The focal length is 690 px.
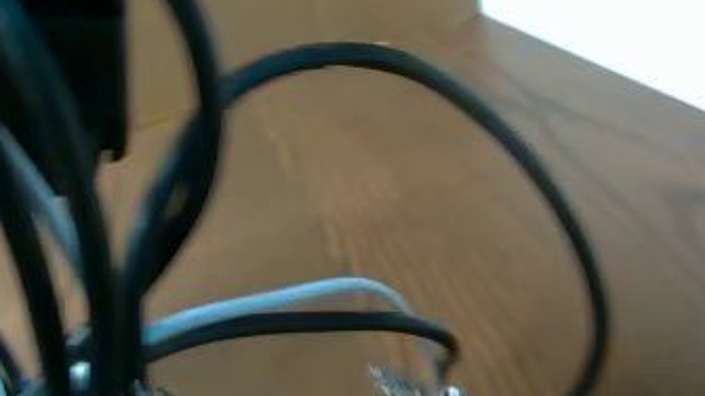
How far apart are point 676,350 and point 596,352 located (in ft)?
0.139

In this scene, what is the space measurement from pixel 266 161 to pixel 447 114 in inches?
7.82

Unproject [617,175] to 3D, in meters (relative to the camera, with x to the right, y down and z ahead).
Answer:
(0.210, -0.017, 0.582)

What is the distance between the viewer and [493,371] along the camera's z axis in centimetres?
42.6

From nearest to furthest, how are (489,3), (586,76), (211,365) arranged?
(211,365) → (586,76) → (489,3)

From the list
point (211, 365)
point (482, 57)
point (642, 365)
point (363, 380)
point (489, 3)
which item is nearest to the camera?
point (642, 365)

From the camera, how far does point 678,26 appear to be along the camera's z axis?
63.9 cm

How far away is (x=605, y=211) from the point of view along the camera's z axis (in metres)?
0.543

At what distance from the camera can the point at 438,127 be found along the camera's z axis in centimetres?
72.0

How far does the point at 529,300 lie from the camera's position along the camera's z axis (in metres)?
0.476

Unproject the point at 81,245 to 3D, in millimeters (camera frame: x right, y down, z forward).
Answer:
(-38, 7, 92)

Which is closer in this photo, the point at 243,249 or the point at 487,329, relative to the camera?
the point at 487,329

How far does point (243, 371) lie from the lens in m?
0.468

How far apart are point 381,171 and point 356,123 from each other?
123 mm

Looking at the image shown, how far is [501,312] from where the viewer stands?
0.471 meters

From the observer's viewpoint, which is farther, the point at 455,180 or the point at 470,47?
the point at 470,47

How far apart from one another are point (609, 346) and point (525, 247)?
11.3cm

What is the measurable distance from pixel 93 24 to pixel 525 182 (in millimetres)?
491

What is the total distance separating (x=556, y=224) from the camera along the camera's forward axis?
541 mm

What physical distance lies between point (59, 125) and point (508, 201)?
516mm

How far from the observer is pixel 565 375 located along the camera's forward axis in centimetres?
41.3

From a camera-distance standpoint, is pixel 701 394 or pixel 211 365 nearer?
pixel 701 394

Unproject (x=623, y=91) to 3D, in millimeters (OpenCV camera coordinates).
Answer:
(259, -102, 700)
